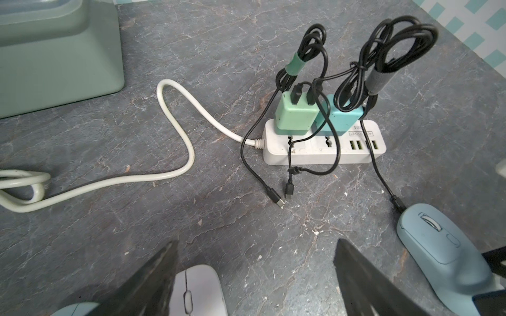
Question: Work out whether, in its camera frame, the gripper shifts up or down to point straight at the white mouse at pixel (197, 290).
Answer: down

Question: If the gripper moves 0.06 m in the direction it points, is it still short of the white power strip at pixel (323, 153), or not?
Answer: yes

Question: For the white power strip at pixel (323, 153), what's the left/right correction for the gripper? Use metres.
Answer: right by 0.083 m

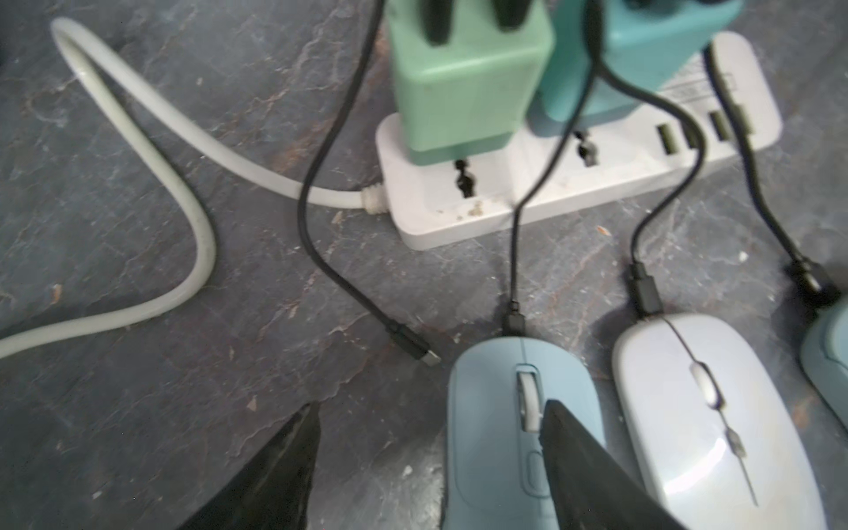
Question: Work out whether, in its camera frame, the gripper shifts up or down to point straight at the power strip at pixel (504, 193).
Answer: up

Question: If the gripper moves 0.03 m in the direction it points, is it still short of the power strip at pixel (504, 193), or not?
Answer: yes

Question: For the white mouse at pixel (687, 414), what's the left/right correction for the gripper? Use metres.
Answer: right by 0.096 m

